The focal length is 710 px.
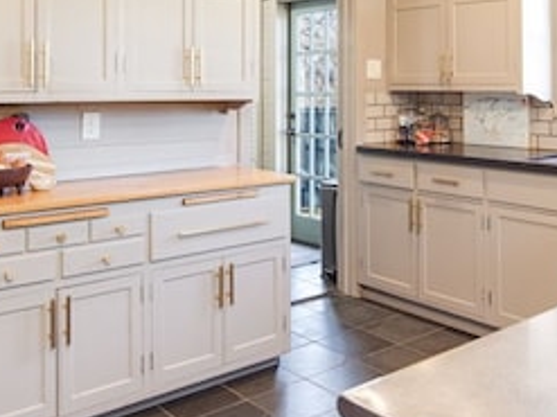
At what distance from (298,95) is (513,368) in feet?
17.1

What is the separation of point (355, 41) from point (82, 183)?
6.81 feet

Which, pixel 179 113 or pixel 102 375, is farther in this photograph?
pixel 179 113

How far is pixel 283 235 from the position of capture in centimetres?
344

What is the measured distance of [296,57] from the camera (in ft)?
20.2

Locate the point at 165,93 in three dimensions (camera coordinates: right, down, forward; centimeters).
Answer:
(-52, -55, 335)

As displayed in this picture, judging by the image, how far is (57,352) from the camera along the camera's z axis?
2.80 m

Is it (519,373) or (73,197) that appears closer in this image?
(519,373)

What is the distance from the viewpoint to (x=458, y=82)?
4194 millimetres

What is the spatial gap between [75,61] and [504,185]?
2.20m

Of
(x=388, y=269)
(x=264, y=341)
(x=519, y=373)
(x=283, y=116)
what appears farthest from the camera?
(x=283, y=116)

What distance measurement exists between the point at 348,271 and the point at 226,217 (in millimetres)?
1688

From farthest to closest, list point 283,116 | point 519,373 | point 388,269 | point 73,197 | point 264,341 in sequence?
point 283,116 → point 388,269 → point 264,341 → point 73,197 → point 519,373

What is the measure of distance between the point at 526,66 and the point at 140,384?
2613mm

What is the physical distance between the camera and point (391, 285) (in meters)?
4.42

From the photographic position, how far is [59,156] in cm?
334

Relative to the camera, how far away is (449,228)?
3.99 m

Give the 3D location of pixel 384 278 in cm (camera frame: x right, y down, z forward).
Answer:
(68, 43, 447)

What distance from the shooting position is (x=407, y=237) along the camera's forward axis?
4.28 metres

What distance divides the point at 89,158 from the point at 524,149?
2.48m

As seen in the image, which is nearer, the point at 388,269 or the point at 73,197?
the point at 73,197

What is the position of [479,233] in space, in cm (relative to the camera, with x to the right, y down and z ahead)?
(110, 13, 382)

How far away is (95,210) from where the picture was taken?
2830 millimetres
